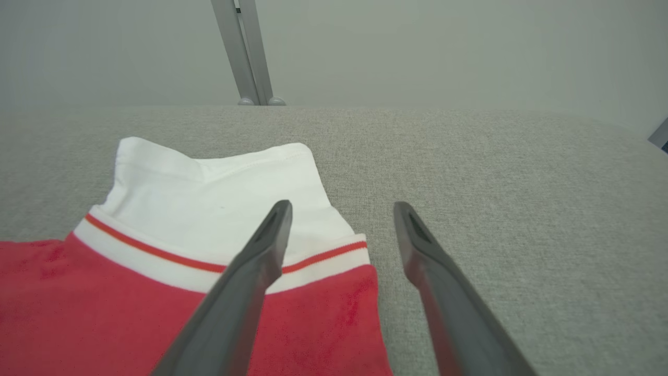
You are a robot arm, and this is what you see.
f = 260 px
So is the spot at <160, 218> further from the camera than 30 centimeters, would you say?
No.
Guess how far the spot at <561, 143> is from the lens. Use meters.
0.23 meters.
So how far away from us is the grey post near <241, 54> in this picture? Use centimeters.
52 centimeters.
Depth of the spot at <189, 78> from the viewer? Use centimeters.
55 centimeters.
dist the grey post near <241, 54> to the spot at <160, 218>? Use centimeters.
47 centimeters.
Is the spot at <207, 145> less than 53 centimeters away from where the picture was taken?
Yes.
